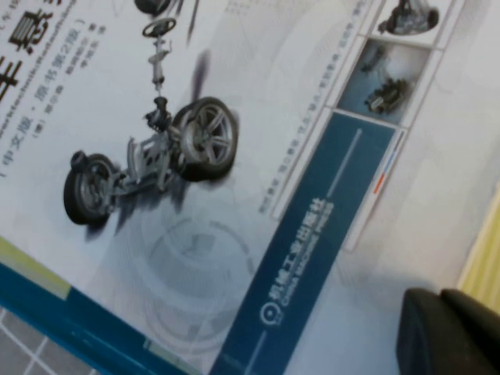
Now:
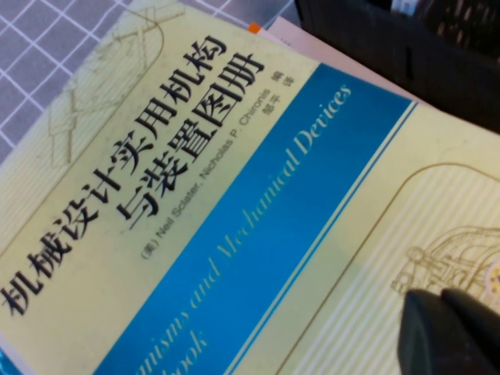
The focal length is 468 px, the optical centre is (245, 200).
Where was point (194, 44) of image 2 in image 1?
out of view
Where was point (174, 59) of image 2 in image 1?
out of view
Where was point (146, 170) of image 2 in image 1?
hidden
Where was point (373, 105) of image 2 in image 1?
out of view
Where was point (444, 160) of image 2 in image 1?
out of view
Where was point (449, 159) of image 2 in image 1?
out of view
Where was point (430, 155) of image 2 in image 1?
out of view
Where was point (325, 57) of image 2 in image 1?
out of view
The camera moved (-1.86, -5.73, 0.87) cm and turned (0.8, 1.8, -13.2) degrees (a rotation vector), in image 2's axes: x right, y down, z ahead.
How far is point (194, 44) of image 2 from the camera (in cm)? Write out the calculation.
Match in image 1: out of view, so can't triangulate
Depth by eye ≈ 22.8 cm
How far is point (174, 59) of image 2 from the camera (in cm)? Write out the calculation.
Match in image 1: out of view, so can't triangulate
Depth by eye ≈ 22.8 cm
